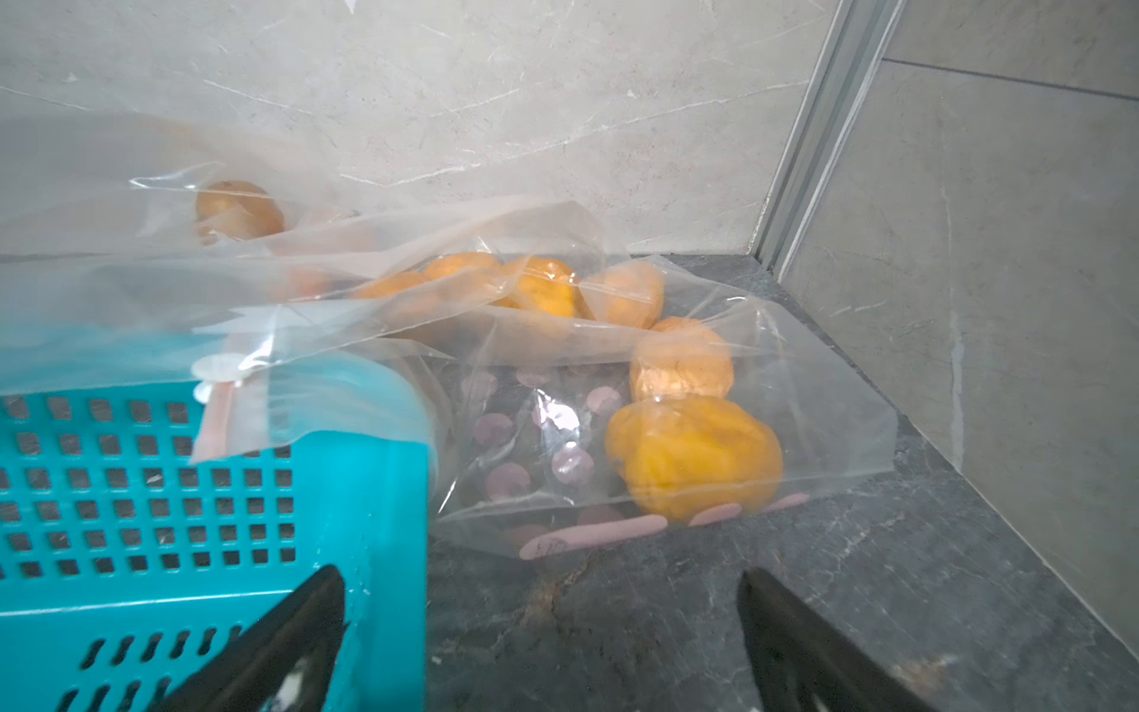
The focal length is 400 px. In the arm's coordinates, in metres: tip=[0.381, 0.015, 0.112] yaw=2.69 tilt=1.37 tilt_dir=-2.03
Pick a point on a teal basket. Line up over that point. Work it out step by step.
Teal basket: pixel (152, 552)
Where the gripper would land: (539, 707)
Gap right in the picture ≈ -0.158 m
Gap up in the picture ≈ 0.035 m
Picture right, in the arm's axes = (cos(yaw), sin(yaw)) = (cos(2.69), sin(2.69)) = (-0.900, 0.436)
Picture up, in the arm's axes = (-sin(yaw), cos(yaw)) = (-0.436, -0.900)
Move = gap right * picture right + gap up * picture up = -0.158 * (-0.900, 0.436) + 0.035 * (-0.436, -0.900) = (0.127, -0.100) m
New position = tip + move = (0.381, 0.015) + (0.127, -0.100) = (0.508, -0.085) m
Distance to move = sqrt(0.127^2 + (-0.100)^2) = 0.162 m
Lined up to begin with (within 0.02 m)? 0.162 >= 0.02, so no
